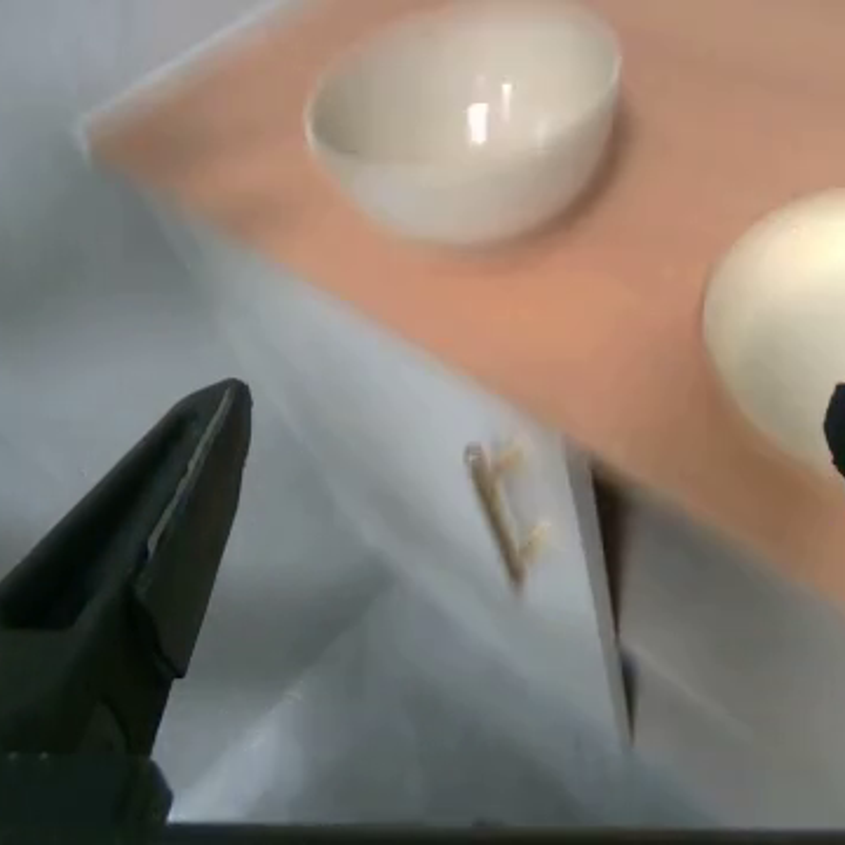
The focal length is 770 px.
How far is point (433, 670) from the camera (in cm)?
104.4
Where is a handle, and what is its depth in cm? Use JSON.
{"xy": [487, 468], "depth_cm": 44.5}
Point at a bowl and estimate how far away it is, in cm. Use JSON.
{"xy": [461, 109], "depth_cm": 44.9}
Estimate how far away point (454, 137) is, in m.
0.45
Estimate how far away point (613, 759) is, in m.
0.93
